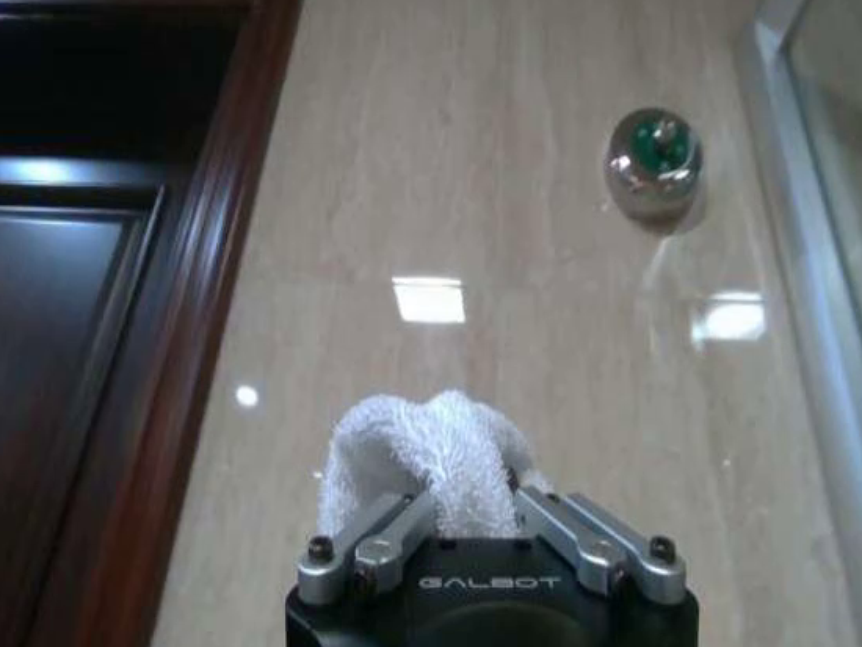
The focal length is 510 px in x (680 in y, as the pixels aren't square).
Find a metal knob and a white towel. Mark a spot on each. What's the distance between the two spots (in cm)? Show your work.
Metal knob: pixel (652, 157), depth ≈ 49.1 cm
White towel: pixel (450, 445), depth ≈ 16.2 cm
Gap across the image ≈ 24.4 cm
Depth gap = 49.1 − 16.2 = 32.9 cm
Total distance = √(gap across the image² + depth gap²) = √(24.4² + 32.9²) = 41.0 cm
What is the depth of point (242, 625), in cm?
37.2
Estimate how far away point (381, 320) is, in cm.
45.7
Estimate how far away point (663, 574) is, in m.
0.122
